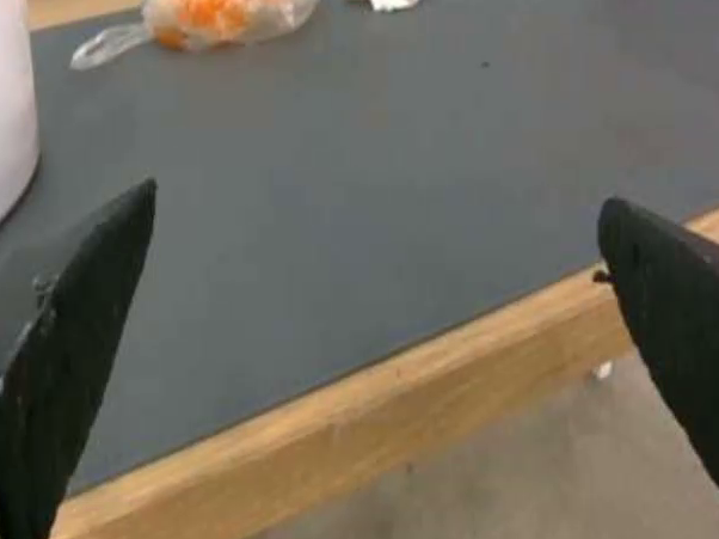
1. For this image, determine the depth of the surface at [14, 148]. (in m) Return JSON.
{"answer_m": 0.221}
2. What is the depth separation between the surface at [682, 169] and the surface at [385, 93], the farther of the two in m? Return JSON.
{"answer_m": 0.067}
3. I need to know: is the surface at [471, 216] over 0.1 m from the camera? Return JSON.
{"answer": true}
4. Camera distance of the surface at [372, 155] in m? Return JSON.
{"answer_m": 0.248}
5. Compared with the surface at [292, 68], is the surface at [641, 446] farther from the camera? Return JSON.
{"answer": true}
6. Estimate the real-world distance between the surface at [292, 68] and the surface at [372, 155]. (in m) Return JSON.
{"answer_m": 0.103}
